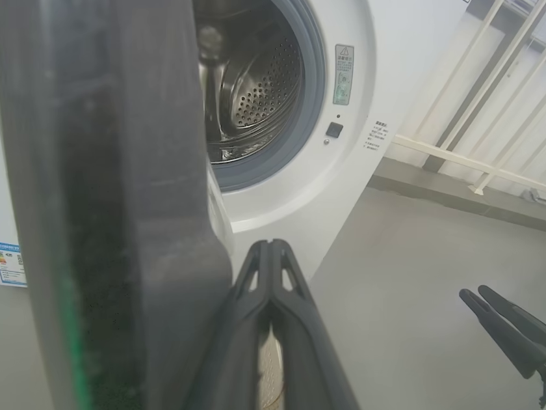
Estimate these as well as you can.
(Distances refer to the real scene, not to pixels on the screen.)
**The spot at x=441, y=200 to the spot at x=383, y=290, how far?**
2.3 feet

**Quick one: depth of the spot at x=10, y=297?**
1.9 feet

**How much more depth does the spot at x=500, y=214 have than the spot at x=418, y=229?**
0.8 feet

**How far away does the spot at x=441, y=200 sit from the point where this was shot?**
4.6 feet

